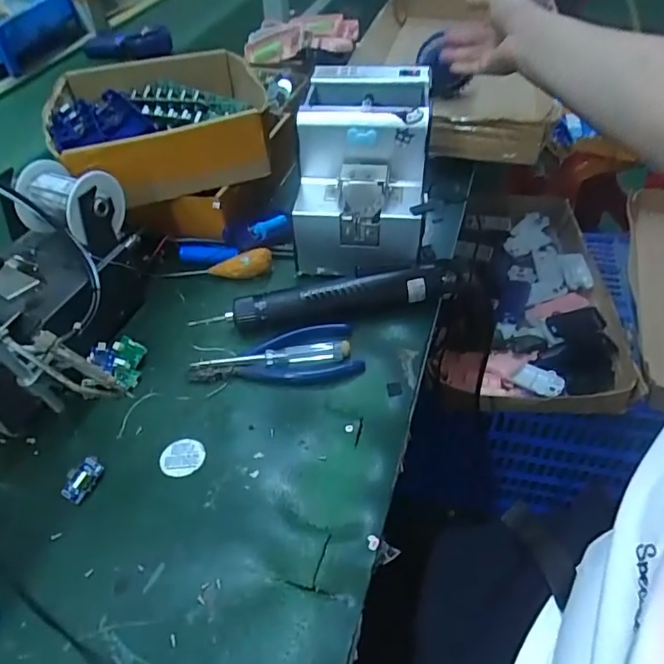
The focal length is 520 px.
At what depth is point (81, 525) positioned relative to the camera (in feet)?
1.243

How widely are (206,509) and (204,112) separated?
400 mm

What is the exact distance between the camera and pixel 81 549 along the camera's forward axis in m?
0.368

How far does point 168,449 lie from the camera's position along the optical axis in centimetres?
41.8

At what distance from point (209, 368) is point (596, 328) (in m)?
0.678

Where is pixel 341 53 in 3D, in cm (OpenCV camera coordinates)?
(1.5, -44.2, 83.2)

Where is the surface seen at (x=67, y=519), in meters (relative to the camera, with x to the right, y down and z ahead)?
(-0.193, 0.137, 0.382)

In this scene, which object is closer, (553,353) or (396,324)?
(396,324)

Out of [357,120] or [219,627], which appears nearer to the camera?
[219,627]

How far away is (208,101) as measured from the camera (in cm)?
56.0

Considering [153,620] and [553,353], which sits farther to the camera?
[553,353]

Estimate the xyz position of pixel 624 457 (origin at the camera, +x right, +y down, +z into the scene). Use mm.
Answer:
(497, 214, 890)

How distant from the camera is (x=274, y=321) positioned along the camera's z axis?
0.481m

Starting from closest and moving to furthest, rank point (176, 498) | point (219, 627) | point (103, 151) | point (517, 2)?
point (219, 627)
point (176, 498)
point (103, 151)
point (517, 2)

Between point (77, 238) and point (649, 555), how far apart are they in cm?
45.6

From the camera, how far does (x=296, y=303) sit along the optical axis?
48.2 cm

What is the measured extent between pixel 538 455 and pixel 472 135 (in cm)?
60.0

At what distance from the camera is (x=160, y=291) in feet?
1.802

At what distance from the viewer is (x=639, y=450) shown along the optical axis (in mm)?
864

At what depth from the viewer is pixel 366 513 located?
374 mm

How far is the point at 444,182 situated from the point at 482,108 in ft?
0.944

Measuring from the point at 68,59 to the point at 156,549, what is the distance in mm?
1048

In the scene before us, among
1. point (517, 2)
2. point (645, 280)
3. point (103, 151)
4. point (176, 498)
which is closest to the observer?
point (176, 498)
